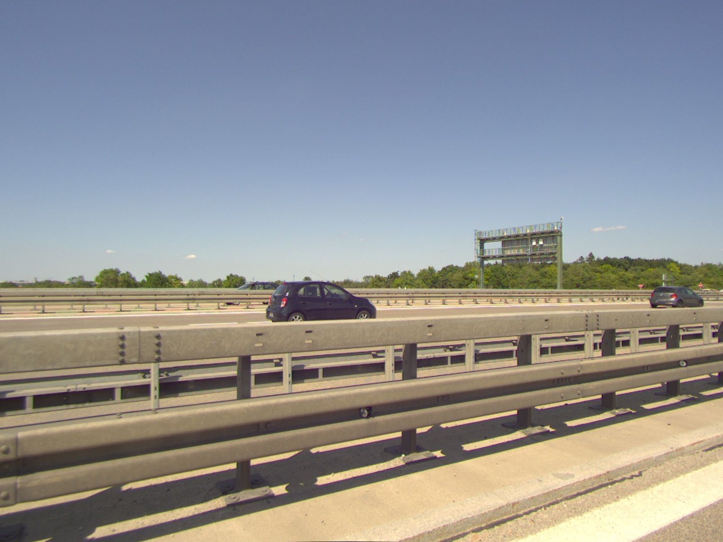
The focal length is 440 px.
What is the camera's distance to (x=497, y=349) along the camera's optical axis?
6.74m

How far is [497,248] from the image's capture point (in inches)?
2828

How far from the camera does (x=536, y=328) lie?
402cm

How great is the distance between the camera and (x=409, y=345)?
346 centimetres

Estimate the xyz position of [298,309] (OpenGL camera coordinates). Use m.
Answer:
(-2.00, -1.16, -14.09)

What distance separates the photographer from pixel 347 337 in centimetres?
300

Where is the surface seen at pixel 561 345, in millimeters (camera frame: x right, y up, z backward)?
(3369, -1209, -7597)

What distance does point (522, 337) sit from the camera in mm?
4152

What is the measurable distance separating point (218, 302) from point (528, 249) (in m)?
61.5

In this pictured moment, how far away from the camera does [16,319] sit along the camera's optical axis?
1432 centimetres

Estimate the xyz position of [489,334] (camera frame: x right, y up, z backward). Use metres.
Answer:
(1.06, -0.50, -3.71)

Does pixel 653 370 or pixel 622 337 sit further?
pixel 622 337

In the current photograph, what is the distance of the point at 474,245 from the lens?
75060mm

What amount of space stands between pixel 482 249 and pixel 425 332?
2948 inches

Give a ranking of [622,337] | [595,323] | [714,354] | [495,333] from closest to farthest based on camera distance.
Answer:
[495,333]
[595,323]
[714,354]
[622,337]

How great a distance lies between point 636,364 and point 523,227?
6842 cm

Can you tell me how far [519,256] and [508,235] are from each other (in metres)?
3.62

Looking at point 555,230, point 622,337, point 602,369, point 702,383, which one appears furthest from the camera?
point 555,230

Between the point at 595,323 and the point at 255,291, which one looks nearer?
the point at 595,323

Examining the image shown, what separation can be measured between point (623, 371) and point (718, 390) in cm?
235

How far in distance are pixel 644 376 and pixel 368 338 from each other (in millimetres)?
3110

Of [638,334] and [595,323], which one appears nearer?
[595,323]

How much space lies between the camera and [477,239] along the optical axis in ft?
249
